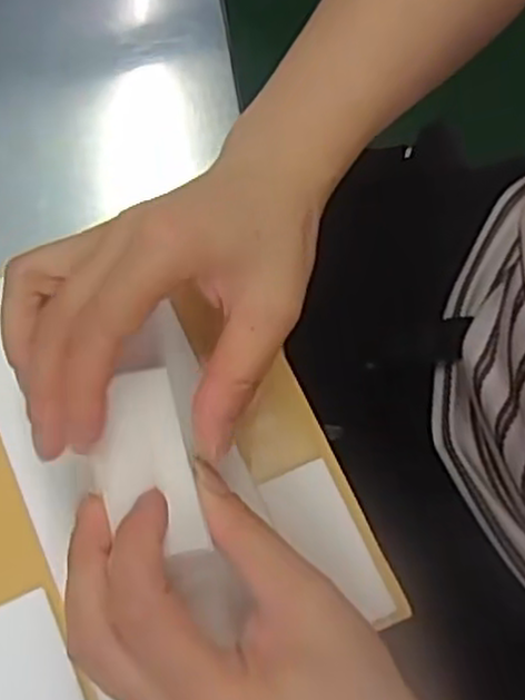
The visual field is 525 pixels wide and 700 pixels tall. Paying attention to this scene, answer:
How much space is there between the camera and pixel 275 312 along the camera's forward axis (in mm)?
309

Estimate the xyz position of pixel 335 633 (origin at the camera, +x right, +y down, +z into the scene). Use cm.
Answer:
(2.3, 9.6, 30.0)

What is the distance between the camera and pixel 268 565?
1.000ft

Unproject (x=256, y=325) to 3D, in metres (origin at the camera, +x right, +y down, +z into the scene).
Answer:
(-0.003, -0.010, 0.308)

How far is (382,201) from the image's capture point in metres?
0.604

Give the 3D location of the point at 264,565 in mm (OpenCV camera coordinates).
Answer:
(-1, 76, 304)

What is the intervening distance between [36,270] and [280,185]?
104 millimetres

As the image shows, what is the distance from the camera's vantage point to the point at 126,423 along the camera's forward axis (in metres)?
0.312

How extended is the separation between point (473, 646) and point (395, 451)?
0.134 meters

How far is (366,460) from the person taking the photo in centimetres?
63.5

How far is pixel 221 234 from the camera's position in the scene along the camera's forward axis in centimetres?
29.9

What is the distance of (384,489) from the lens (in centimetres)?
63.2

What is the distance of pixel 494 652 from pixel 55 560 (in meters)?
0.355

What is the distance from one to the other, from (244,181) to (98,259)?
70 mm

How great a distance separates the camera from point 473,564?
0.617 m

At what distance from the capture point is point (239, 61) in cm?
129.8

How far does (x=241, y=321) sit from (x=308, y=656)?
0.117 m
